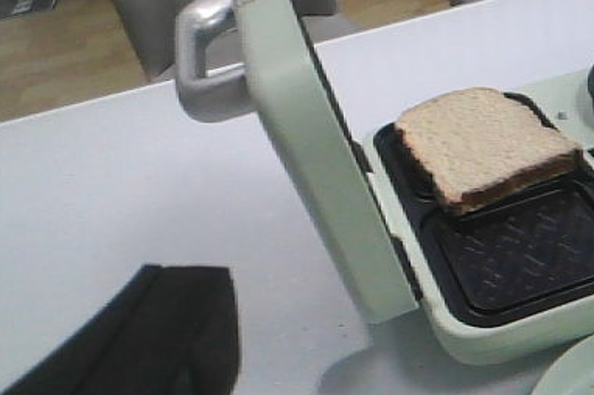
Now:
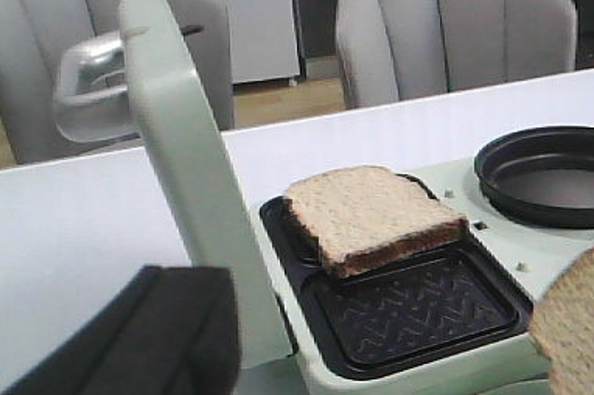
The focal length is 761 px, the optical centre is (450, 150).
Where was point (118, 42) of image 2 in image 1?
[229, 1]
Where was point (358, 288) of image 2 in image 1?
[475, 224]
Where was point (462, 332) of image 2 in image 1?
[581, 273]
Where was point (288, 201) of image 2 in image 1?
[400, 131]
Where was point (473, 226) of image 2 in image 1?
[588, 153]
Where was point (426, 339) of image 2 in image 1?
[546, 282]
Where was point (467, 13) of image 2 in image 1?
out of view
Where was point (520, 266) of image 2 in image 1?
out of view
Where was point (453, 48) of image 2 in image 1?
out of view
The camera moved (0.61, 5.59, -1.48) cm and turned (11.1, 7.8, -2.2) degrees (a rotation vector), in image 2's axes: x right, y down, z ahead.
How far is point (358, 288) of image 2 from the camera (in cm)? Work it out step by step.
Same point in image 1: (475, 224)
Lens distortion: small
With the camera's turn undone = (475, 224) rotated by (-11.1, -7.8, 2.2) degrees = (364, 378)
Shift in y = 378 - 288 = 90 px
Pixels from centre = 378 - 150 = 228 px
Depth = (focal length * move down - pixels from centre * move ahead) / shift = (761 * 5.59 - 228 * (-1.48)) / 90 = (4253.99 - (-337.44)) / 90 = 4591.43 / 90 = 51.0 cm
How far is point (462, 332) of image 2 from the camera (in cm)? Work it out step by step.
Same point in image 1: (581, 273)
Lens distortion: small
With the camera's turn undone = (581, 273) rotated by (-11.1, -7.8, 2.2) degrees = (472, 432)
Shift in y = 432 - 332 = 100 px
Pixels from centre = 432 - 150 = 282 px
Depth = (focal length * move down - pixels from centre * move ahead) / shift = (761 * 5.59 - 282 * (-1.48)) / 100 = (4253.99 - (-417.36)) / 100 = 4671.35 / 100 = 46.7 cm
